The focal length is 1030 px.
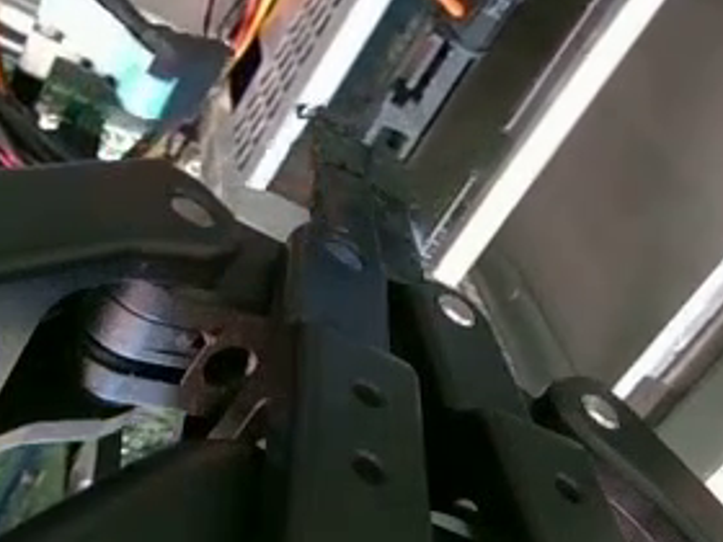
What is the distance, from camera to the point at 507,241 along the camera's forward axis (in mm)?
312

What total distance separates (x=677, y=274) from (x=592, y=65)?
0.075m

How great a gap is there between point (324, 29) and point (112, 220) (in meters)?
0.105

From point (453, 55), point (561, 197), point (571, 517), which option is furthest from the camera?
point (561, 197)

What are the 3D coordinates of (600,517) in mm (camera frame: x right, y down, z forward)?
(21, 22, 93)

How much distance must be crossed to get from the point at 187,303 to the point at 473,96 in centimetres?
8.9

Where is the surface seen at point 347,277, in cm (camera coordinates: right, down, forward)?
(-0.2, 0.1, 11.7)

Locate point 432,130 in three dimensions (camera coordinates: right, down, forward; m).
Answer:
(0.012, -0.025, 0.184)

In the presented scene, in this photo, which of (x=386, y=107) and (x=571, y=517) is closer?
(x=571, y=517)

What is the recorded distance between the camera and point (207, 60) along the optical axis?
147 mm

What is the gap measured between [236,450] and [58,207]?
31mm

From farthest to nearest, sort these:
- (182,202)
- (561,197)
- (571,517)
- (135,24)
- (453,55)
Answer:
(561,197) → (453,55) → (135,24) → (182,202) → (571,517)

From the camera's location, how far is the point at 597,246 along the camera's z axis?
0.879ft

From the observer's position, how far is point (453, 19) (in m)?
0.169

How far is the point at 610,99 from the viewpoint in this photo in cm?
29.0

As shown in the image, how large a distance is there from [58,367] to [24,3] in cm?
22.8

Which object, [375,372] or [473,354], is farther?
[473,354]

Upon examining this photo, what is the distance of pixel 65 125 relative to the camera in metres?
0.316

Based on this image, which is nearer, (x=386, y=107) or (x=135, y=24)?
(x=135, y=24)

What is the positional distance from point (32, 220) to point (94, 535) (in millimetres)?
36

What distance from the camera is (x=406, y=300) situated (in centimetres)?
12.6

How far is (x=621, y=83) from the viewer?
28.9 cm

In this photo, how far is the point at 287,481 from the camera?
0.078 metres
